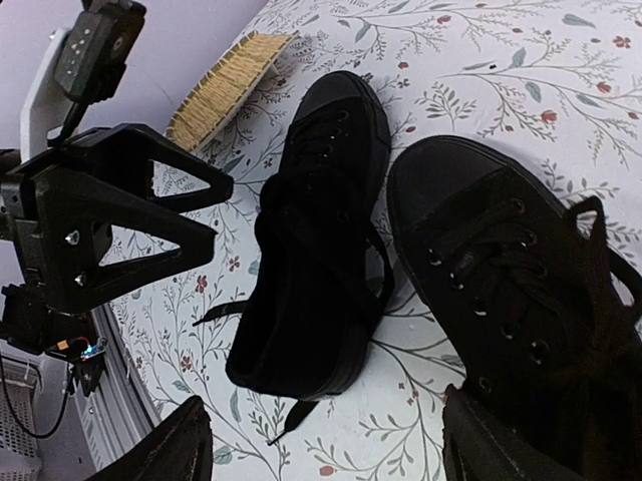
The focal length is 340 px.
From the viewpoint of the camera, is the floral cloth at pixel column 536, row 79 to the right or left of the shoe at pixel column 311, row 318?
right
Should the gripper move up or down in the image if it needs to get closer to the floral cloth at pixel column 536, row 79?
up
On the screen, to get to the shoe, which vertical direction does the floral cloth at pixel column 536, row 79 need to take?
down
